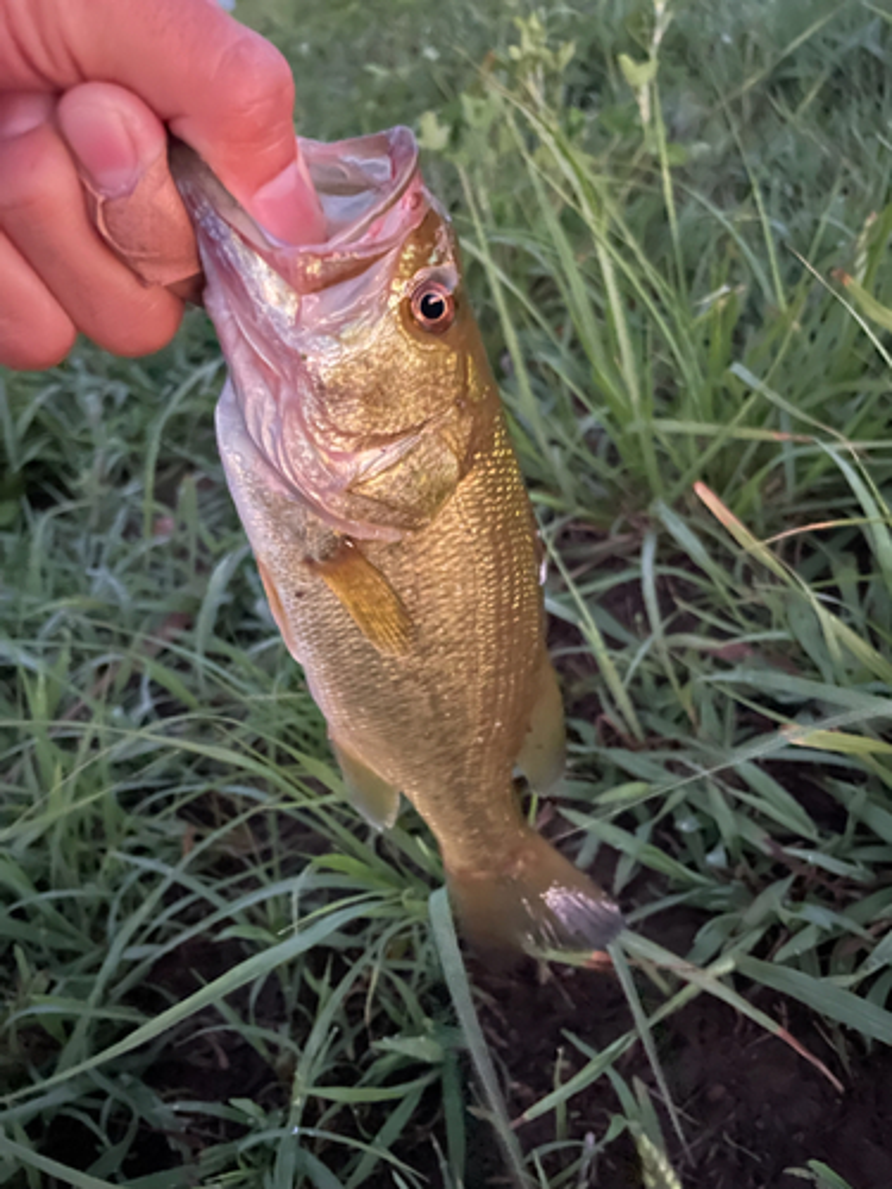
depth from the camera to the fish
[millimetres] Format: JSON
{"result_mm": 262}
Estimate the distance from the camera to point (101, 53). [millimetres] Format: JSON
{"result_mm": 219}
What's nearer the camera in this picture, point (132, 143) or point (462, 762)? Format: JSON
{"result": "point (132, 143)"}
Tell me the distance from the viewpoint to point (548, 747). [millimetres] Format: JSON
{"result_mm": 301}
